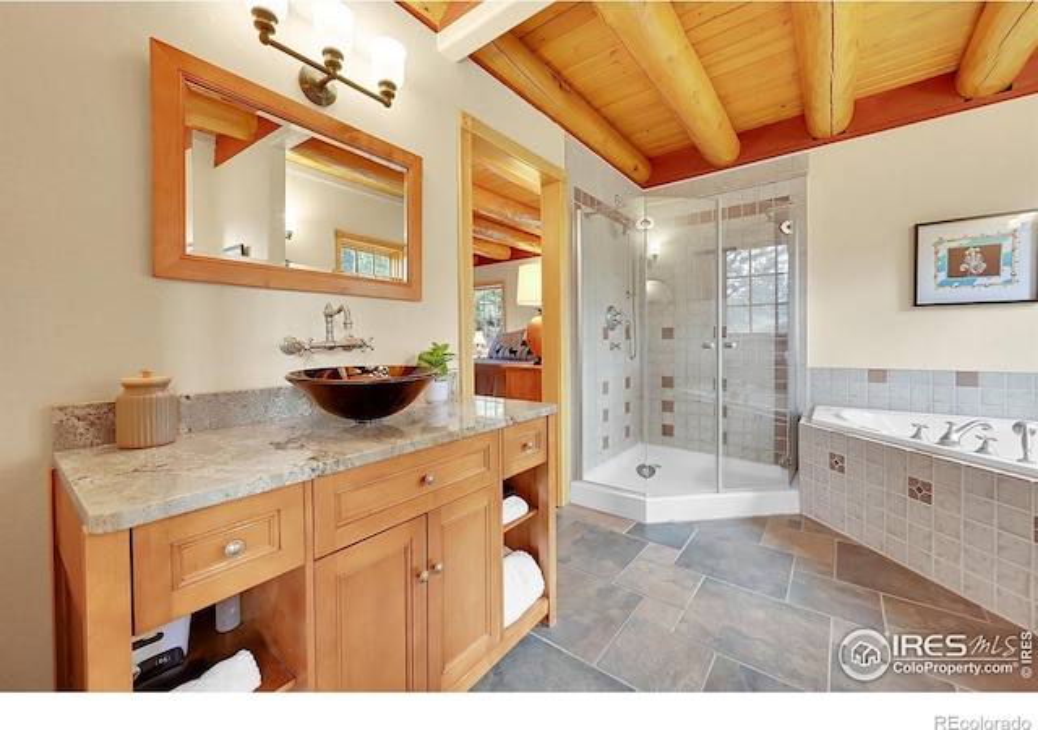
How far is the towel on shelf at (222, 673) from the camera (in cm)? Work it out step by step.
Edge pixels: (174, 688), (257, 688)
True size ~ 17.4 cm
Apparent size = 257 - 174 = 83 px
Focal length ~ 400 px
Distance = focal length * true size / apparent size = 400 * 17.4 / 83 = 83.9 cm
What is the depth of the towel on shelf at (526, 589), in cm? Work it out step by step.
Edge pixels: (507, 552), (508, 627)
True size ~ 27.9 cm
Apparent size = sqrt((508 - 507)**2 + (627 - 552)**2) = 75 px
Distance = focal length * true size / apparent size = 400 * 27.9 / 75 = 148.8 cm
